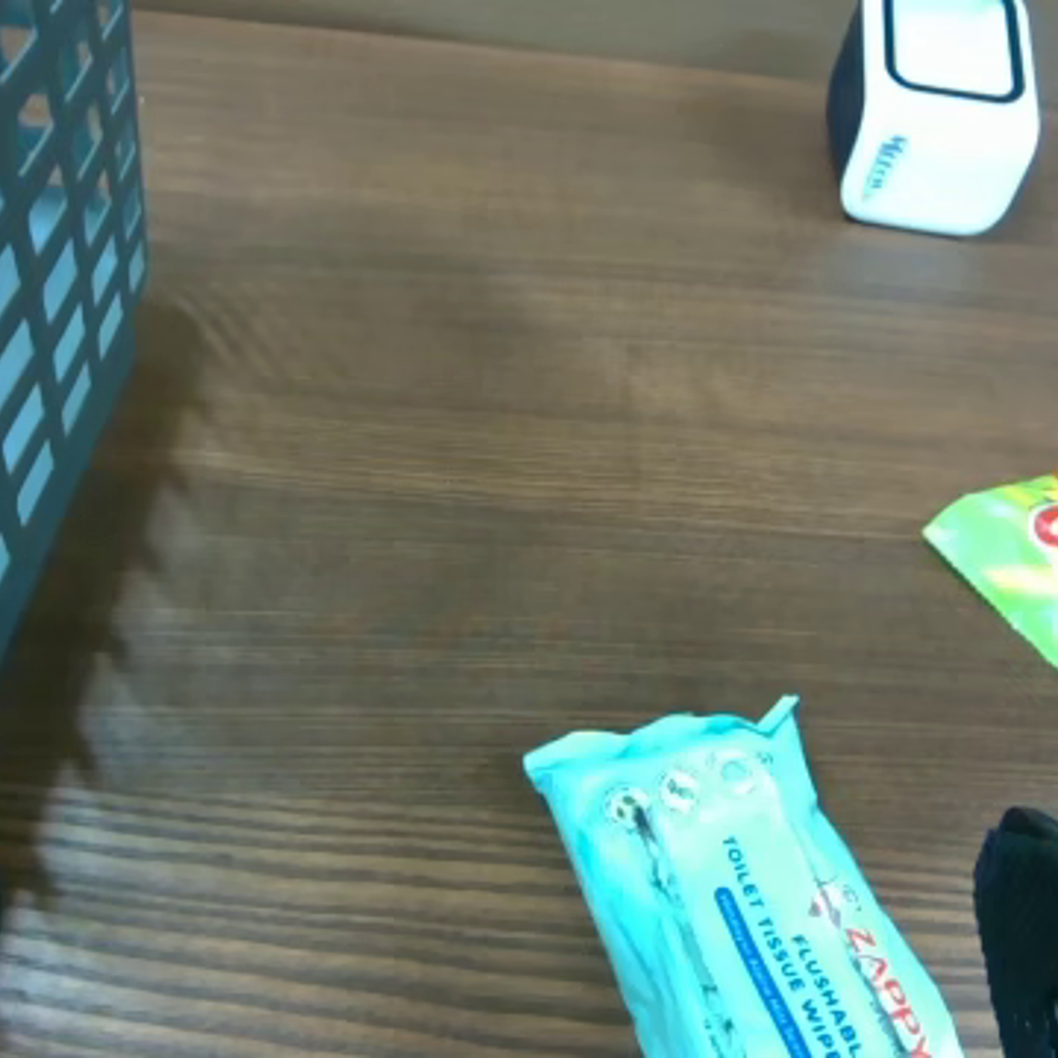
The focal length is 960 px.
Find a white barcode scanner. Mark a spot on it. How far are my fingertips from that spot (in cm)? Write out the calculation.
Where the fingertips would meet: at (483, 867), depth ≈ 9.5 cm
White barcode scanner: at (936, 121), depth ≈ 46.6 cm
Forward = object depth - fingertip depth = 46.6 - 9.5 = 37.1 cm
Right of the fingertips ≈ 21.9 cm
Down from the fingertips ≈ -23.5 cm
Total distance = √(forward² + right² + down²) = √(37.1² + 21.9² + (-23.5)²) = 49.1 cm
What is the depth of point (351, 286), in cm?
42.8
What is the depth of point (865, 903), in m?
0.245
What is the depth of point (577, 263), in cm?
45.7
